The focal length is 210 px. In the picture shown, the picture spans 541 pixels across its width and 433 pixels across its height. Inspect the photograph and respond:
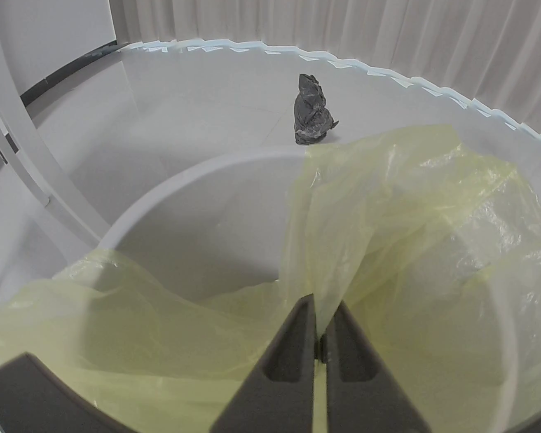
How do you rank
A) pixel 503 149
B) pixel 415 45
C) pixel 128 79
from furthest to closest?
pixel 128 79 > pixel 415 45 > pixel 503 149

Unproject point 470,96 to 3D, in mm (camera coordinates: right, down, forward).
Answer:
(1065, -635, 716)

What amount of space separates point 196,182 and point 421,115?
884 millimetres

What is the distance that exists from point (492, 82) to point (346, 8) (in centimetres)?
88.7

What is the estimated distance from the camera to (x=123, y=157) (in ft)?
1.693

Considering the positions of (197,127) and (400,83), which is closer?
(197,127)

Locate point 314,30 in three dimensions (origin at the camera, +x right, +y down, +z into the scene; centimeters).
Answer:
(19.4, -97.8, 85.7)

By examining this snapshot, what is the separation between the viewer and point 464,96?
2.419 feet

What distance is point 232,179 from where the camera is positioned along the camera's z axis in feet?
0.471

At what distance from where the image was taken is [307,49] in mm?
952

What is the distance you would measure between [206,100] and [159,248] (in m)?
0.697

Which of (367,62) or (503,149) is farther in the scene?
(367,62)

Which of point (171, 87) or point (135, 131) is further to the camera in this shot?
point (171, 87)

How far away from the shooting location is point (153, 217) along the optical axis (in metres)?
0.122

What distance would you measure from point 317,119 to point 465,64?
3.486 ft

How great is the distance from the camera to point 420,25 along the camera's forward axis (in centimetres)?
60.4

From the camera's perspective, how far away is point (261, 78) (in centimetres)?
77.7

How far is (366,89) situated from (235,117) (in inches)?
22.93

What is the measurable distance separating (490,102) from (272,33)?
1.325 meters

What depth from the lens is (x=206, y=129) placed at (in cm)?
57.0

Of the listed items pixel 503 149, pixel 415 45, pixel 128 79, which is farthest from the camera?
pixel 128 79

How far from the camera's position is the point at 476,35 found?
48.1 cm

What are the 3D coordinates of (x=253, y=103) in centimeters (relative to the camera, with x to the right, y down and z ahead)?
(-6.8, -36.7, 64.9)
